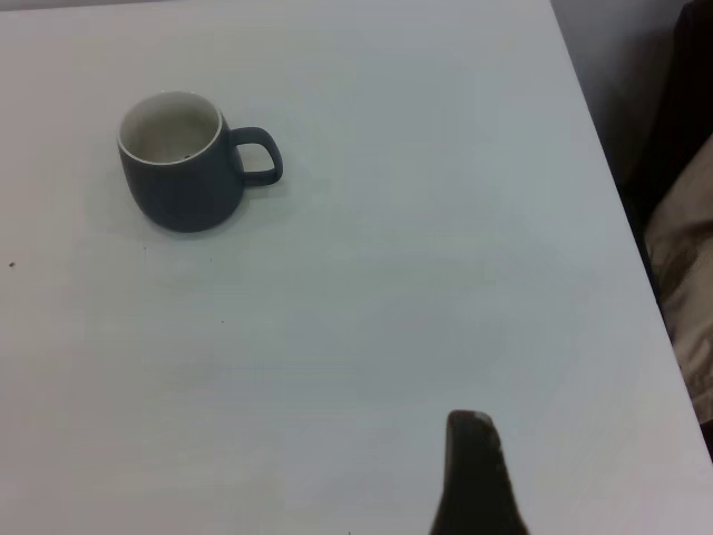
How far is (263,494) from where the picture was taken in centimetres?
45.4

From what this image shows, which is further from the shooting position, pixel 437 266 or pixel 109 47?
pixel 109 47

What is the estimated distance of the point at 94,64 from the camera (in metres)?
0.688

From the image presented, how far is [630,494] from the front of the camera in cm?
44.8

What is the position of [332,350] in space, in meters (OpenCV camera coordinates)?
(-0.013, 0.058, 0.510)

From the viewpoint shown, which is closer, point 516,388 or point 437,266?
point 516,388

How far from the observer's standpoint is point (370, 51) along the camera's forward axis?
0.688m

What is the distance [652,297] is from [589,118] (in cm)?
19.1

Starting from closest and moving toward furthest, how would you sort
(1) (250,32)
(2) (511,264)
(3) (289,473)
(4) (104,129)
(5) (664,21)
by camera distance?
(3) (289,473)
(2) (511,264)
(4) (104,129)
(1) (250,32)
(5) (664,21)

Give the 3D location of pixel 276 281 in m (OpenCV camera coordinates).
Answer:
(-0.059, 0.007, 0.544)

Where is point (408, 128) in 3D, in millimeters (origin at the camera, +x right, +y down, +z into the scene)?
(54, -134, 630)

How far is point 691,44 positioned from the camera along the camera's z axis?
2.749 feet

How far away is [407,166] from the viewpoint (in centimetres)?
60.6

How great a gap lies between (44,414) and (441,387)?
0.285m

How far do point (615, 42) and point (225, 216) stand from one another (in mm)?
587

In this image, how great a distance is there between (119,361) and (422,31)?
444mm

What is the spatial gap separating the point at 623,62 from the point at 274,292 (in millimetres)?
626

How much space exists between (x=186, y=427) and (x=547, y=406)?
0.255m

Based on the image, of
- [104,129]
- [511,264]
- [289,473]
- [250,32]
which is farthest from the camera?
[250,32]

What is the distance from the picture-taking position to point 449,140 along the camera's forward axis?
0.621m

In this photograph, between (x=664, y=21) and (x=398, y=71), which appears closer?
(x=398, y=71)

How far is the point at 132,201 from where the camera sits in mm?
591

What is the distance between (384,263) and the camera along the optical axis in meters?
0.551
